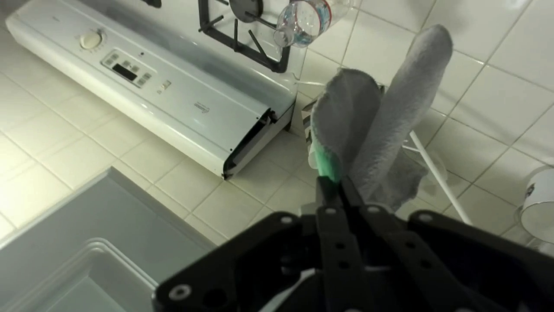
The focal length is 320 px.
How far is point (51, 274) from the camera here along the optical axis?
270 mm

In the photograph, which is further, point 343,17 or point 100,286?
point 343,17

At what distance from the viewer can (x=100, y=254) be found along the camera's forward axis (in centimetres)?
28.7

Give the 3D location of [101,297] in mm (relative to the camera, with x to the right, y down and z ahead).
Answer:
(-149, 116, 266)

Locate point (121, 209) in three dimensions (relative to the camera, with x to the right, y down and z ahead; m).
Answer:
(-0.158, 0.051, 0.317)

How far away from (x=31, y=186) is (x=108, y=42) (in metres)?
0.391

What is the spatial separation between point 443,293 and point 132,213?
0.305 m

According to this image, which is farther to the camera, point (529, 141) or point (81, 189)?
point (529, 141)

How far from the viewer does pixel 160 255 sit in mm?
293

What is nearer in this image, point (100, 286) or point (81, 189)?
point (100, 286)

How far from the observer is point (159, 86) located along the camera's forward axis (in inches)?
28.95

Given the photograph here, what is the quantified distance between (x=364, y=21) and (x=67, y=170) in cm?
68.9

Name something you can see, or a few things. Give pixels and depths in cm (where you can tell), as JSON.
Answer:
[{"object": "hanger bar", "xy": [439, 175]}, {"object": "cloth", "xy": [398, 108], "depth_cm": 17.2}]

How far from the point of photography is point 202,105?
0.704 meters

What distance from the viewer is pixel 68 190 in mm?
670

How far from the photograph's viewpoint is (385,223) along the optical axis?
0.118m

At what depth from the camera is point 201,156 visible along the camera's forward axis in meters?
0.678

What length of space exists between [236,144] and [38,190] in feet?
1.387
